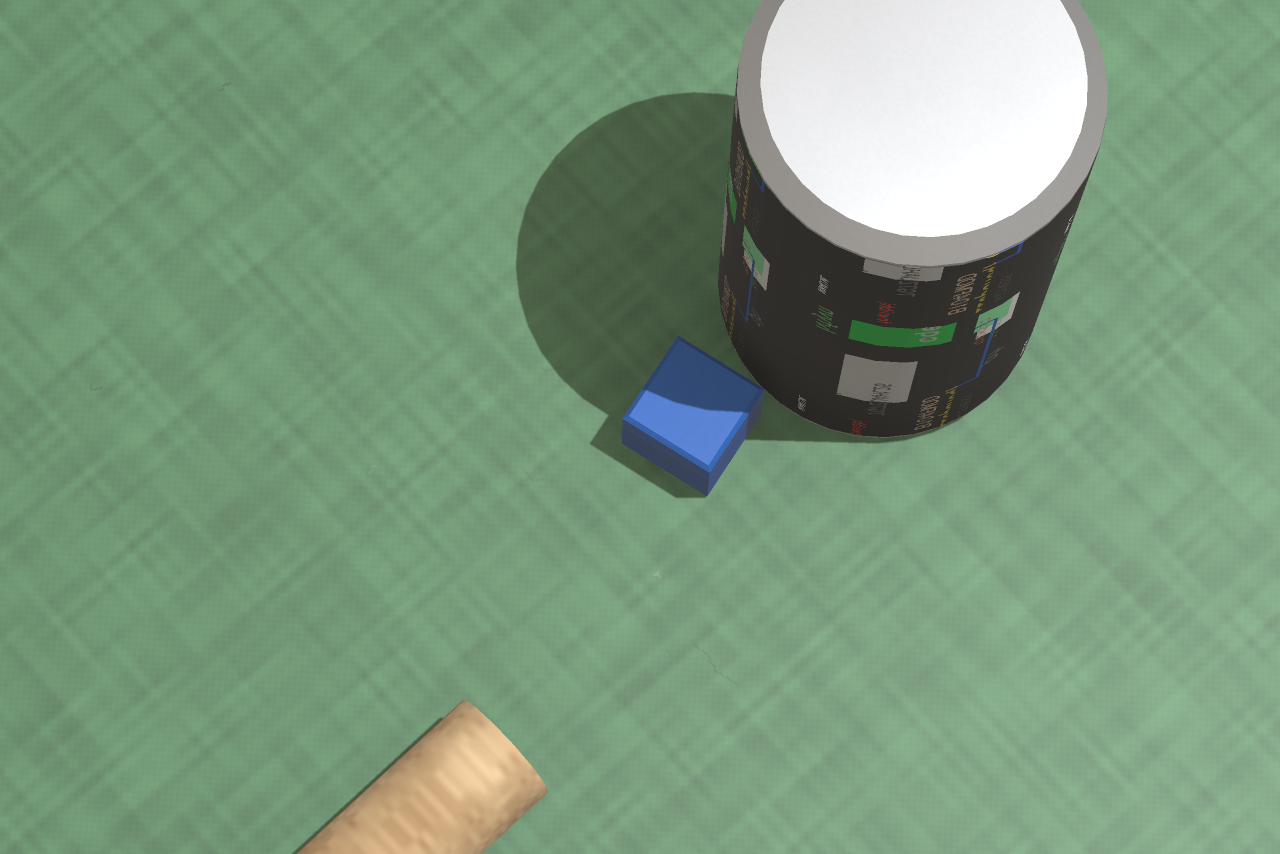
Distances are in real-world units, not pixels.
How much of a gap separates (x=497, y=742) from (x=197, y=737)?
0.066 metres

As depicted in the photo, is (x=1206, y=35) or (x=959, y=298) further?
(x=1206, y=35)

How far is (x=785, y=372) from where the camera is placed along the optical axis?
777mm

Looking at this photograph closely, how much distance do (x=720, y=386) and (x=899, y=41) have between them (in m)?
0.111

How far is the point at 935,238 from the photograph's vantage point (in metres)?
0.685

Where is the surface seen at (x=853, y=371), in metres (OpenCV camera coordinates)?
(0.041, -0.011, 0.755)

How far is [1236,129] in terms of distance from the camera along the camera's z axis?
0.821 meters

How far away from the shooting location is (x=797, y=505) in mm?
798

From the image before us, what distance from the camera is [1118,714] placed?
0.787 meters

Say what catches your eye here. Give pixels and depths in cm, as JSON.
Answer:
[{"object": "cube", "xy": [692, 415], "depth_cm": 78.1}]

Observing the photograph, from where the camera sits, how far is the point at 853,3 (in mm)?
697

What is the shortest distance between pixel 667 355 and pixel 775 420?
31mm

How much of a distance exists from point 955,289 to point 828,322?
36 mm

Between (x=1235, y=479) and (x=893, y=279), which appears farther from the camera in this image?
(x=1235, y=479)

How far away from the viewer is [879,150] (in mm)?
689

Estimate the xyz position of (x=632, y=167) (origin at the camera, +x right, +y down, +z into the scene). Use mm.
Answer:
(-2, -54, 817)

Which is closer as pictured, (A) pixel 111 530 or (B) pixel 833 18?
(B) pixel 833 18

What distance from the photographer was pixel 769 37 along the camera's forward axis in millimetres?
695
